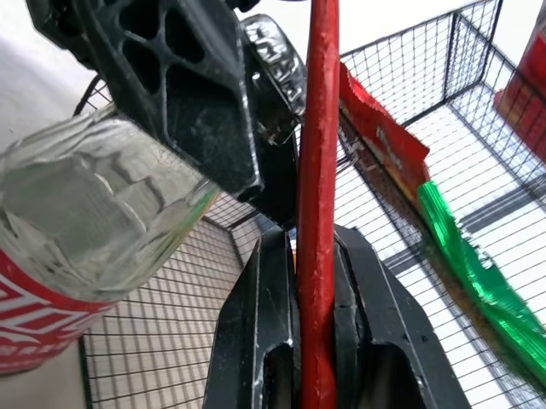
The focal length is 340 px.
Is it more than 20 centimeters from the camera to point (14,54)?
Yes.
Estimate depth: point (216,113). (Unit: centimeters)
6.0 centimeters.
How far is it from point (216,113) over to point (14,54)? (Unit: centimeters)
32.2 centimeters.
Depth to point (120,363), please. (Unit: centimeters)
20.8 centimeters.
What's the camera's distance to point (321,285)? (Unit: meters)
0.060 meters.
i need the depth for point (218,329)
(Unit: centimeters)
6.2 centimeters.
